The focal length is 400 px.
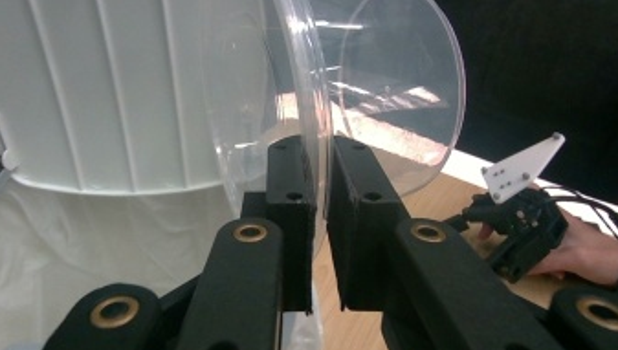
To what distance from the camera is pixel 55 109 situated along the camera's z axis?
21.1cm

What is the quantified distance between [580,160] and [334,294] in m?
1.148

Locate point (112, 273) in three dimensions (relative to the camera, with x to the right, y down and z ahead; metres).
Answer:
(-0.161, 0.081, 0.318)

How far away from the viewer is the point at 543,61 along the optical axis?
118.2cm

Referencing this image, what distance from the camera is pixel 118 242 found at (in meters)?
0.304

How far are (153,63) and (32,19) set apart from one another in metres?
0.061

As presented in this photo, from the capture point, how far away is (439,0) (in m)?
1.255

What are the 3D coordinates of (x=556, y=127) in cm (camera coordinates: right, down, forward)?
(74.5, -14.6, 125.0)

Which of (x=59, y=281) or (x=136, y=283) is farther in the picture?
(x=136, y=283)

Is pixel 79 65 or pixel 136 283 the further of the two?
pixel 136 283

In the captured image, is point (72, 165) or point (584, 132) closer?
point (72, 165)

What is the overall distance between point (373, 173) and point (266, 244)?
3.2 centimetres

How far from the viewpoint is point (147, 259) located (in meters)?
0.315

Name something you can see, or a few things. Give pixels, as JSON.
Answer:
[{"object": "clear round plastic tub", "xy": [349, 66]}]

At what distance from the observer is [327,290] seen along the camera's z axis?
0.457 m

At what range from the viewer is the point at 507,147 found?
136.4cm

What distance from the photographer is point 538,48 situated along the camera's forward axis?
117.4cm

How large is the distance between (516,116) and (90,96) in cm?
133.9
